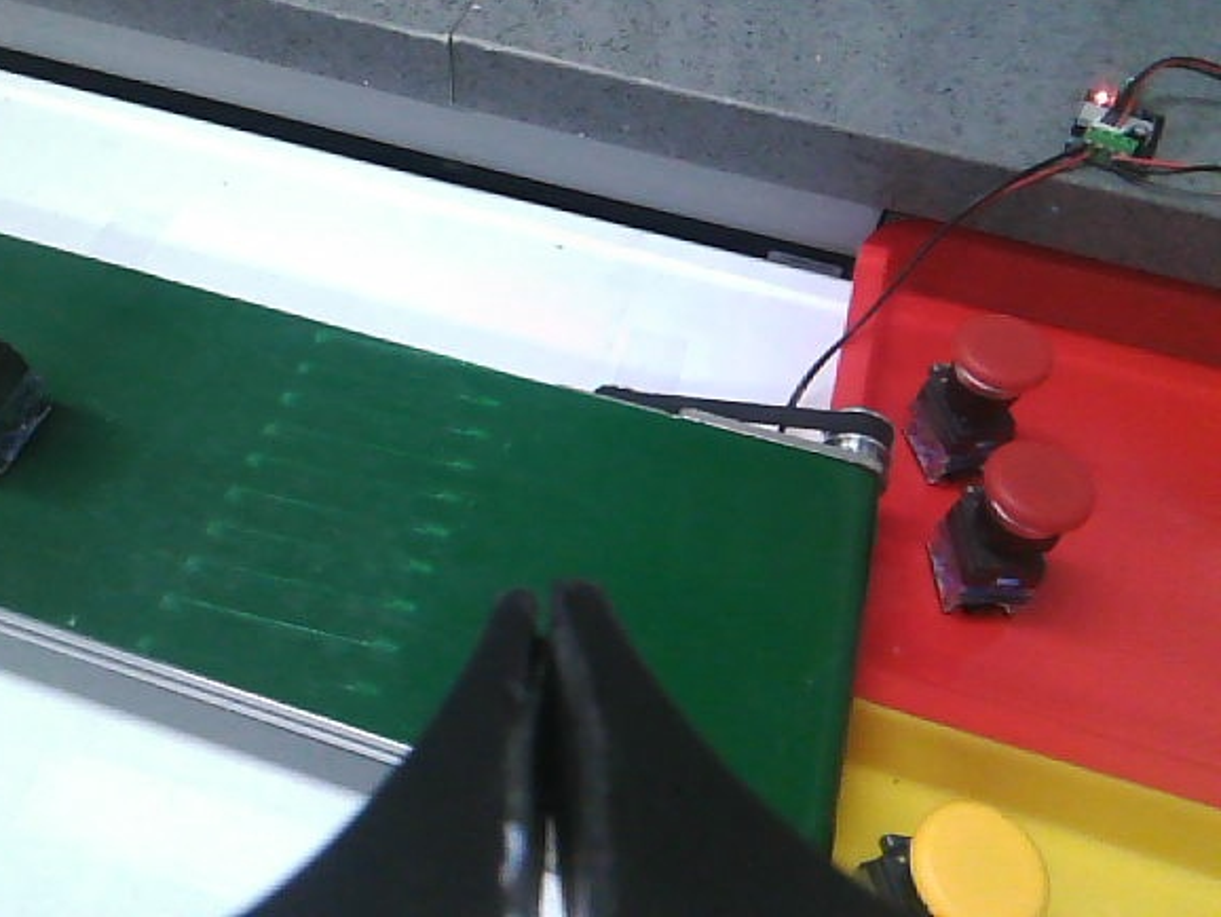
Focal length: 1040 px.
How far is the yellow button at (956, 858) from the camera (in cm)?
28.2
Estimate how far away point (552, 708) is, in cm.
9.0
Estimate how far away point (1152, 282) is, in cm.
47.7
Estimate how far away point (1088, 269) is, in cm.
48.4
